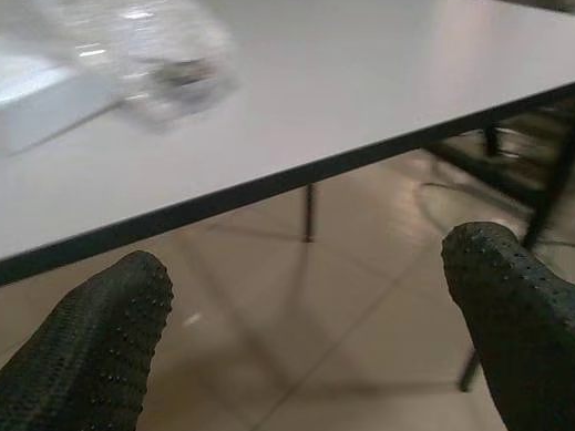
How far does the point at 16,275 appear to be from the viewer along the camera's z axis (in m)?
0.22

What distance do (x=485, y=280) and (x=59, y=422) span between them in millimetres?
75

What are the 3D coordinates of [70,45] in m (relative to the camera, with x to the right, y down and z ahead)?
(-0.170, -0.133, 0.356)

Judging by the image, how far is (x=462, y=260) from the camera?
9.7 centimetres

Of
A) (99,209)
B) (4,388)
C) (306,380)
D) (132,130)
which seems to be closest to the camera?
(4,388)

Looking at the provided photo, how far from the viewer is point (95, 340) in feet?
0.22

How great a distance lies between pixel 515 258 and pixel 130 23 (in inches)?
14.43

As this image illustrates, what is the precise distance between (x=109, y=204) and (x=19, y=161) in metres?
0.09

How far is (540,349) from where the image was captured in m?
0.07

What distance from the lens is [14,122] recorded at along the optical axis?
298 millimetres

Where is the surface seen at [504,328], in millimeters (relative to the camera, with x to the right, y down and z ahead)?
(38, 20, 79)

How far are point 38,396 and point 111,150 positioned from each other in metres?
0.27

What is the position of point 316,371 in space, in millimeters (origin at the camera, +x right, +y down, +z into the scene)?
(60, 329, 946)

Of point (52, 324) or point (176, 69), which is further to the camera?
point (176, 69)

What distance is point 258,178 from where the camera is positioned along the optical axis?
0.929 feet

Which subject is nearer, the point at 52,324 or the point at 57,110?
the point at 52,324

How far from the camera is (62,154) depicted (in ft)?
0.99

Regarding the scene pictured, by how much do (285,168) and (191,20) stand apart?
18.8 centimetres

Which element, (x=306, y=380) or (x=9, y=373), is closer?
(x=9, y=373)

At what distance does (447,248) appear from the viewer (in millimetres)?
105

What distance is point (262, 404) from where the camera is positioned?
34.68 inches

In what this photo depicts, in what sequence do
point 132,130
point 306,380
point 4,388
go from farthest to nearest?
point 306,380 → point 132,130 → point 4,388

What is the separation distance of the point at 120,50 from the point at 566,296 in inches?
14.08
